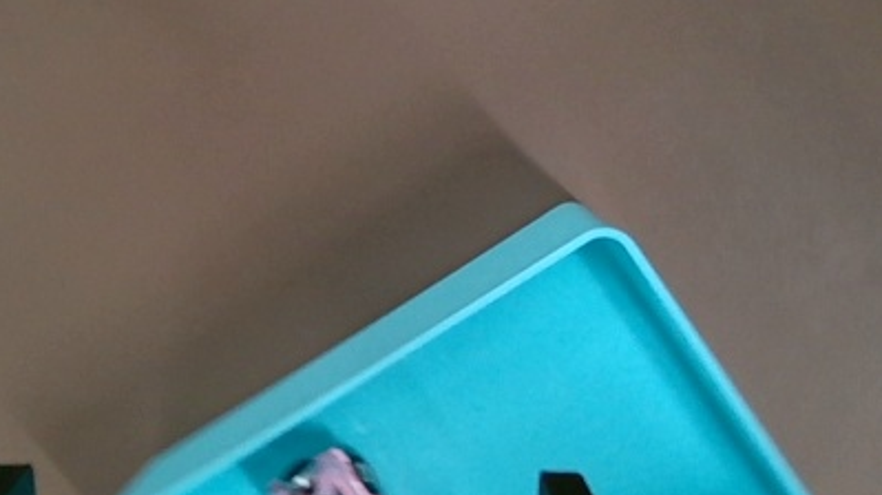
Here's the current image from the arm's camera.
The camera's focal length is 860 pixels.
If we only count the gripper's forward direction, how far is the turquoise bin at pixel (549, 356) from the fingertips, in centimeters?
Still 29.8 cm.
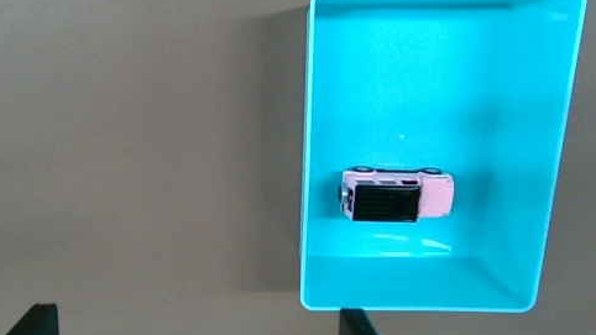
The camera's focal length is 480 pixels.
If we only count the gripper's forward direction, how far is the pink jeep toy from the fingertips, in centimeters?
Still 34.6 cm.
